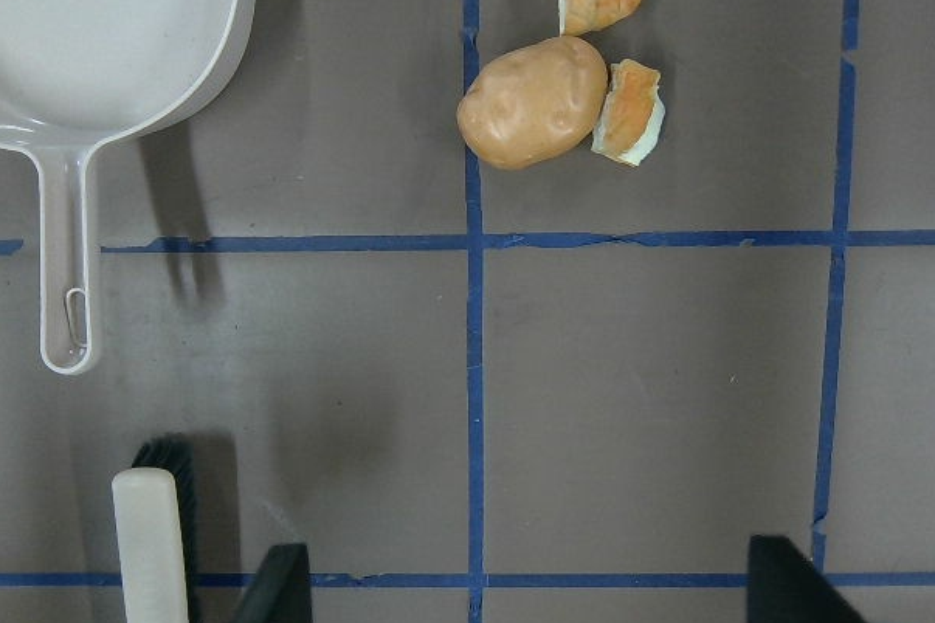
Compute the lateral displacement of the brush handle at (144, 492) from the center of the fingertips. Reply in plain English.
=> Just about 21.4 cm left.
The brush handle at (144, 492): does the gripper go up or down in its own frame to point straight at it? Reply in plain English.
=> In the tool frame, the vertical direction toward the brush handle at (144, 492) is down.
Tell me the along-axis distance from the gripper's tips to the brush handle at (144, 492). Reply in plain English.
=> 27.6 cm.
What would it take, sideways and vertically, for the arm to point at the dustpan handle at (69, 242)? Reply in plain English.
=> Move 23.7 cm left and 6.1 cm up to align with the dustpan handle at (69, 242).
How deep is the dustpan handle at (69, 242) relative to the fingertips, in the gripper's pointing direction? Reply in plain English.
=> Still 25.0 cm.
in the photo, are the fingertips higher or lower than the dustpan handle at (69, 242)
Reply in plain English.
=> In the photo, the fingertips appear lower than the dustpan handle at (69, 242).
